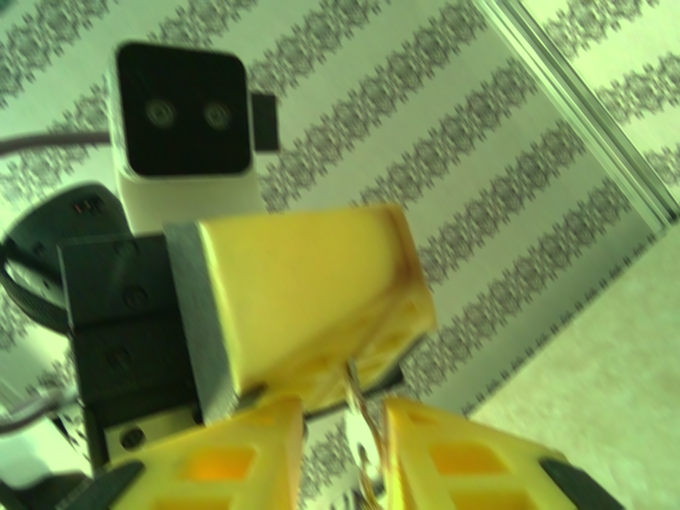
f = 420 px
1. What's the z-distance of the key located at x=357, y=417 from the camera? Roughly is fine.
100 mm.
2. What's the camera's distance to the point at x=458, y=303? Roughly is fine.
723 mm.
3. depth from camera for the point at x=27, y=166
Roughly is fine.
648 mm.
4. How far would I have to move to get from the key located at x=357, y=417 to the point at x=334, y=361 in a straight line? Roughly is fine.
22 mm.
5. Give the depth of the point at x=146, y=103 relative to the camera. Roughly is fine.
130 mm.
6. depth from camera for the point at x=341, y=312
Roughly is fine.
72 mm.
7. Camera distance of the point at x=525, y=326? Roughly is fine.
732 mm.
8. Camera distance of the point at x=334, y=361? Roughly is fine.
86 mm.
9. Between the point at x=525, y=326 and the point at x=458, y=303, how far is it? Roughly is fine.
129 mm.
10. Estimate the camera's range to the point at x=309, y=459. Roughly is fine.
722 mm.
